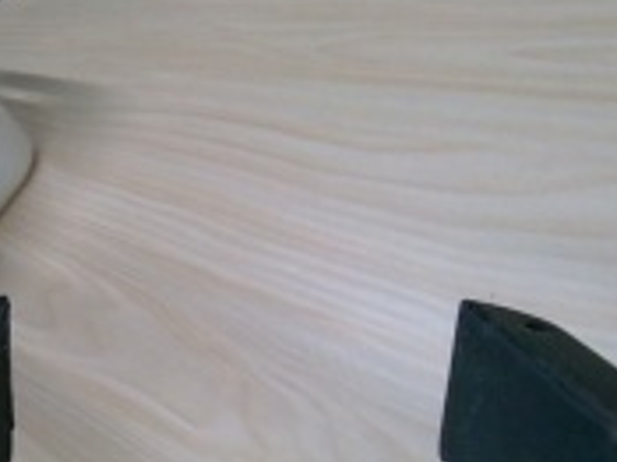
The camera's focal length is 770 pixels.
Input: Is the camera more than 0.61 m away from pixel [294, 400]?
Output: Nope.
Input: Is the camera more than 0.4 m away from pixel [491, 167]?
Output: Nope.
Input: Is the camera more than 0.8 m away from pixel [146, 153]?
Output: Nope.
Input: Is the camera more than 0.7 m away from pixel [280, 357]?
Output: Nope.
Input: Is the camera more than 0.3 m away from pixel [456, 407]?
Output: Nope.
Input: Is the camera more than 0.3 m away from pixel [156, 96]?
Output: Yep.
